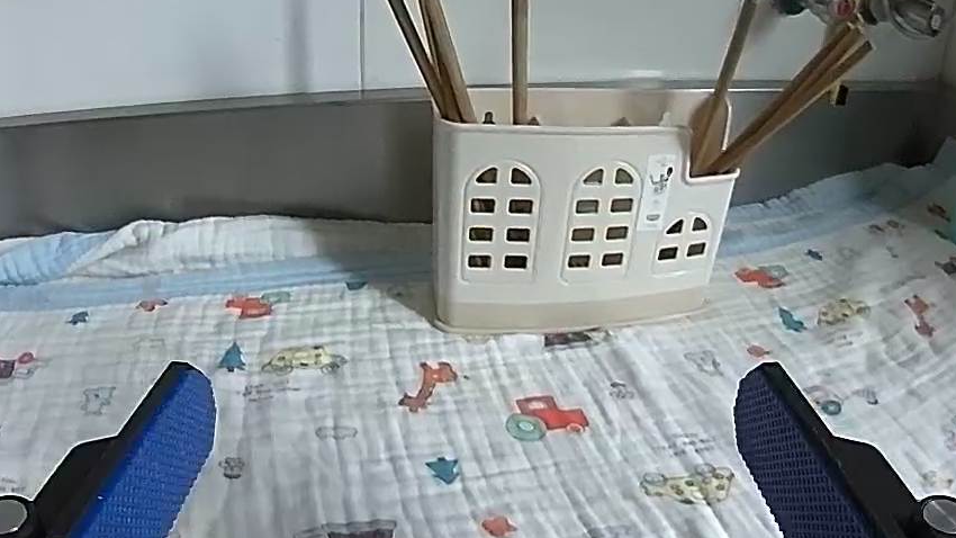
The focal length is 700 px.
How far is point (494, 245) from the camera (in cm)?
41.5
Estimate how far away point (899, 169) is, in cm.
66.7
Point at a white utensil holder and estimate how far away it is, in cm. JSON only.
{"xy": [576, 220], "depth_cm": 41.1}
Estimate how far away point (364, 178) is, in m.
0.522
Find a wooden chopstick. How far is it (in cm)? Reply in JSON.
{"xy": [439, 93], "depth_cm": 37.4}
